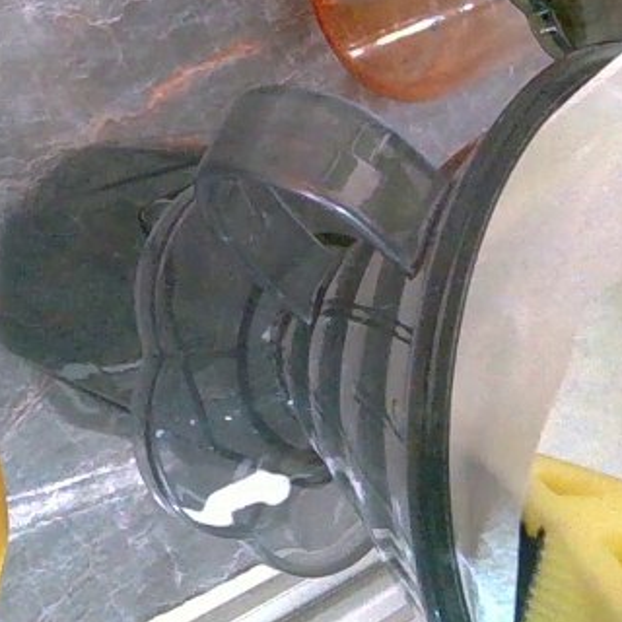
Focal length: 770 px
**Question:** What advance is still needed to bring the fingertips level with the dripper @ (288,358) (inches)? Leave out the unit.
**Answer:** 2.2

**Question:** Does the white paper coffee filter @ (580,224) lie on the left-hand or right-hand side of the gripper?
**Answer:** right

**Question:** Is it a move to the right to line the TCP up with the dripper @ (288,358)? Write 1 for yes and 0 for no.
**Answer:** 1

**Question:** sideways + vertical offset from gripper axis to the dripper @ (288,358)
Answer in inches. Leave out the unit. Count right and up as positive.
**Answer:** [0.5, -0.9]

